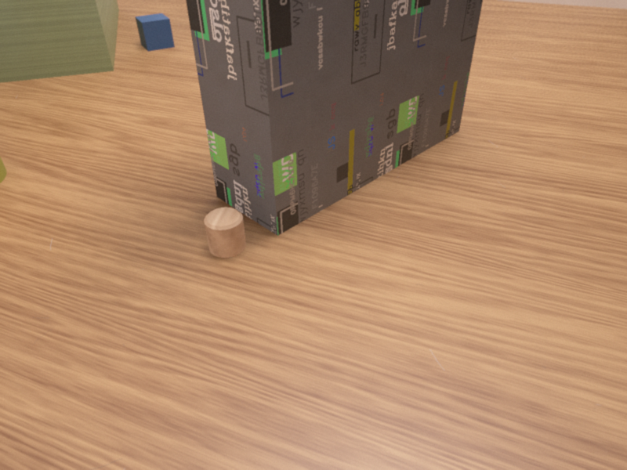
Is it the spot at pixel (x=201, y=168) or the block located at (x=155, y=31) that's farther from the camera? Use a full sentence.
Between the spot at pixel (x=201, y=168) and the block located at (x=155, y=31), the one lying at greater depth is the block located at (x=155, y=31).
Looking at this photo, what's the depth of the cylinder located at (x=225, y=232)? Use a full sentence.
In this image, the depth of the cylinder located at (x=225, y=232) is roughly 25.7 centimeters.
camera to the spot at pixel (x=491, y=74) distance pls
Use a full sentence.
The estimated depth of the spot at pixel (x=491, y=74) from the camera is 49.8 centimeters.
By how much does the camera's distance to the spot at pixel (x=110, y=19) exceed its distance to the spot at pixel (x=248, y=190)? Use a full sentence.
Along the optical axis, the spot at pixel (x=110, y=19) is offset behind the spot at pixel (x=248, y=190) by 30.2 centimeters.
